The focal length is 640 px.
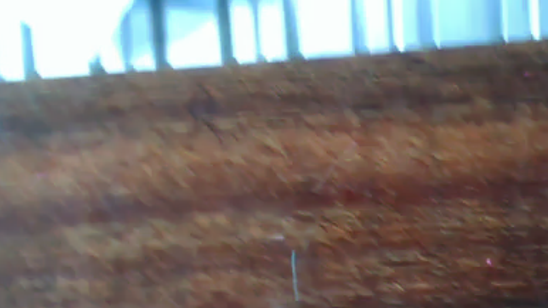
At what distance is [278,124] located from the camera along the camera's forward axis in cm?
38.5

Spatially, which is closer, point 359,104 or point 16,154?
point 359,104

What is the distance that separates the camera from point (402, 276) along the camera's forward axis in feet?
1.243

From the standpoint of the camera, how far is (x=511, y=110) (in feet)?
1.200

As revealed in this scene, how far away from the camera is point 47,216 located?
0.406 meters

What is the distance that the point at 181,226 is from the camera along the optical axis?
1.299 feet

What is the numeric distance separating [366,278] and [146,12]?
20.7cm

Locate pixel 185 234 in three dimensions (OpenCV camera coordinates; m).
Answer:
(-0.053, 0.049, 0.396)

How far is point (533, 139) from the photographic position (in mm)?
365

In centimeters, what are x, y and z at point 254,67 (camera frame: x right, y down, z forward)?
(-1.1, -5.2, 38.6)

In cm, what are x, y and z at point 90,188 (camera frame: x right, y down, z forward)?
(-11.0, 2.1, 40.2)

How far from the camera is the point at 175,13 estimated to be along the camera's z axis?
1.288 ft

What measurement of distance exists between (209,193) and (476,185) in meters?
0.160

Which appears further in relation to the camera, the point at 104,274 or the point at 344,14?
the point at 104,274

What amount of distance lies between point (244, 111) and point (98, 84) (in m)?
0.089

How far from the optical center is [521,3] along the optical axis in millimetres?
364

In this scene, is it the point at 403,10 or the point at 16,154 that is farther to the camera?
the point at 16,154

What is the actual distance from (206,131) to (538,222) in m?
0.205

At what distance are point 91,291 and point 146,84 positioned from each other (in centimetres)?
13.0

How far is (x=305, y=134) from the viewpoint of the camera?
0.383 meters

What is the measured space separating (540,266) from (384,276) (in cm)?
9.3
